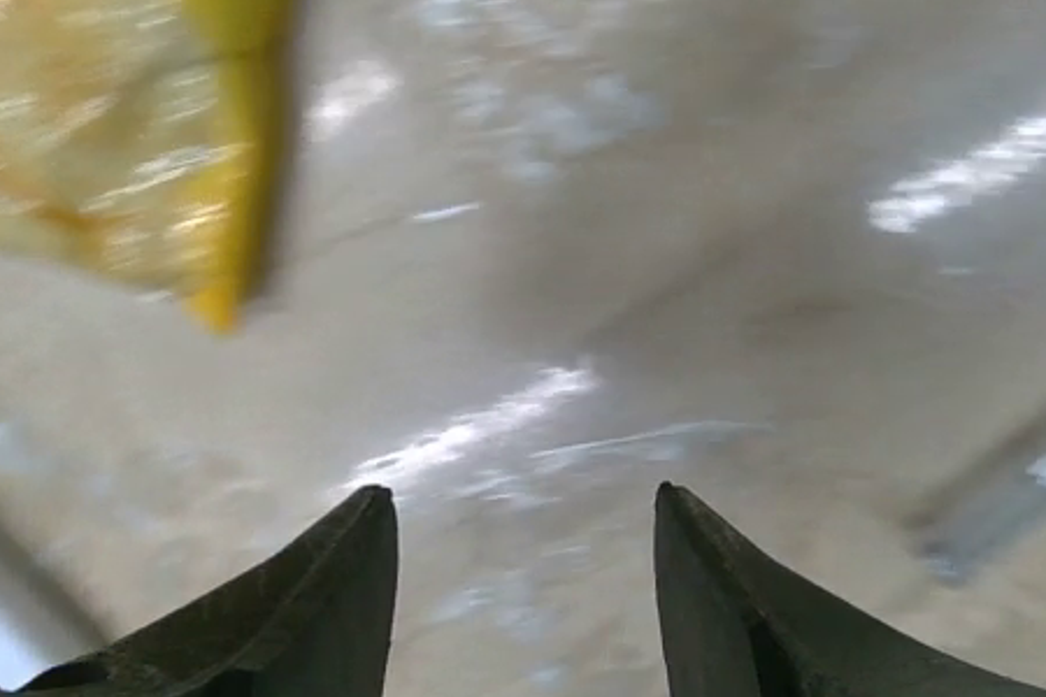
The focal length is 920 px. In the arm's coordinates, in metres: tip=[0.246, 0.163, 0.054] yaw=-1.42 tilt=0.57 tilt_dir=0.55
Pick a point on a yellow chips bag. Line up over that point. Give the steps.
Yellow chips bag: at (29, 19)
Going straight down, the gripper lands at: (580, 414)
Offset right in the picture ≈ -0.088 m
Offset up in the picture ≈ 0.076 m
Picture right, in the arm's axes = (cos(yaw), sin(yaw)) = (cos(-1.42), sin(-1.42)) = (0.150, -0.989)
Picture up, in the arm's axes = (-sin(yaw), cos(yaw)) = (0.989, 0.150)
Move = offset right × picture right + offset up × picture up = -0.088 × (0.150, -0.989) + 0.076 × (0.989, 0.150) = (0.062, 0.098) m
Target = tip + move = (0.246, 0.163) + (0.062, 0.098) = (0.308, 0.261) m
Length of the move = √(0.062² + 0.098²) = 0.116 m
Lined up before the move (within 0.02 m)? 0.116 ≥ 0.02, so no
